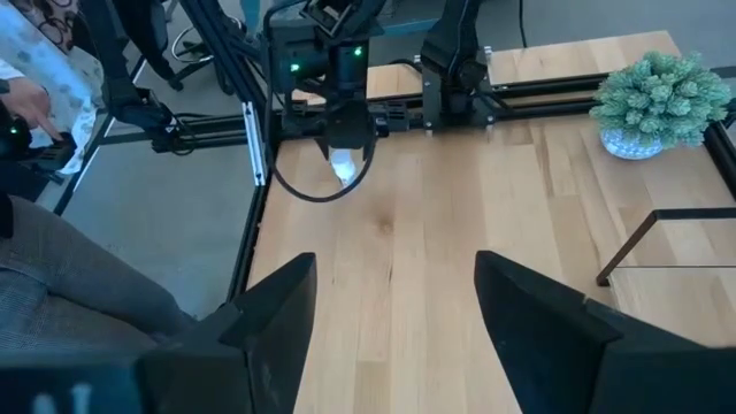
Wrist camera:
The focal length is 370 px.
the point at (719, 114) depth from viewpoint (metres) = 0.48
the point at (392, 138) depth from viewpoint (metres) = 0.70
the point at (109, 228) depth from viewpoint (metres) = 1.76
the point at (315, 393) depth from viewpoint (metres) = 0.49
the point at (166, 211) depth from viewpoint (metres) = 1.74
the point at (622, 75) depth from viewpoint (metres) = 0.51
